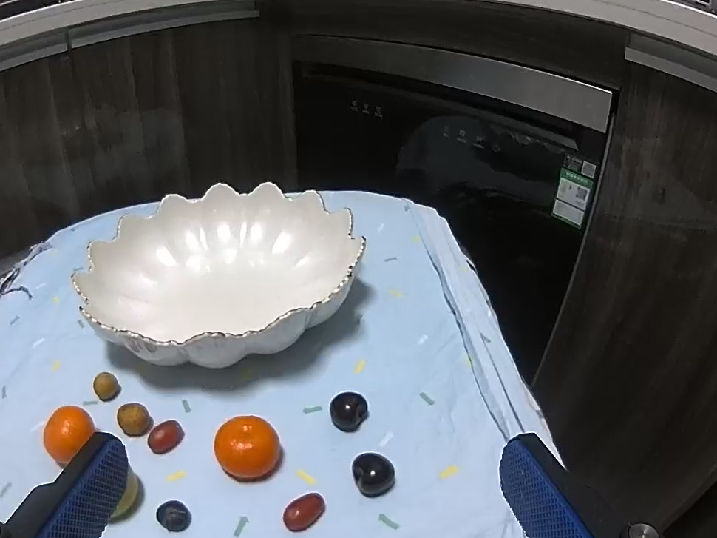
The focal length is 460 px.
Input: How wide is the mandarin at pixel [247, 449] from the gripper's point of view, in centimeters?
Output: 4.5 centimeters
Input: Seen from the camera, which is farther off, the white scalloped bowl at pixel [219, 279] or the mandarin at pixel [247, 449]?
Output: the white scalloped bowl
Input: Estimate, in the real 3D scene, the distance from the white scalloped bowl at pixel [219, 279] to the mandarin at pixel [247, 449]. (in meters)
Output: 0.249 meters
